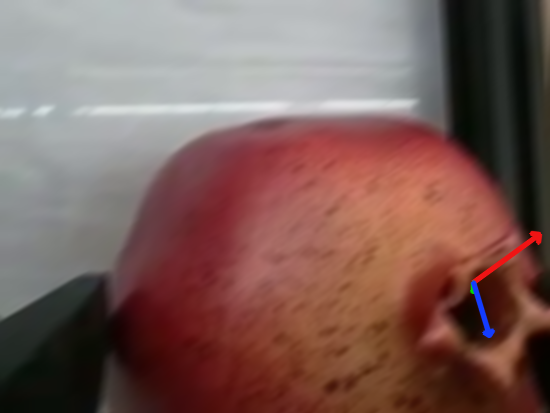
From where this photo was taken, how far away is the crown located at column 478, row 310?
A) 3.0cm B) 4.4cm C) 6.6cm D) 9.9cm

D

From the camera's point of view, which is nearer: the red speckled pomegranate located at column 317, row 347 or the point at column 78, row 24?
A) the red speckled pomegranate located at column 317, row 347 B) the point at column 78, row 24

A

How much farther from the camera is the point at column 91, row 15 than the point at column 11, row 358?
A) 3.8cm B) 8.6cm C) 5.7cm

B

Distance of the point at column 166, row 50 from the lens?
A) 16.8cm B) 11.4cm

A

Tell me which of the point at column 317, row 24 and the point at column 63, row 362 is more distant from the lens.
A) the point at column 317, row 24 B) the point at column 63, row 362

A

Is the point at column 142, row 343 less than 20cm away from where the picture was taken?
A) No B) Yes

B

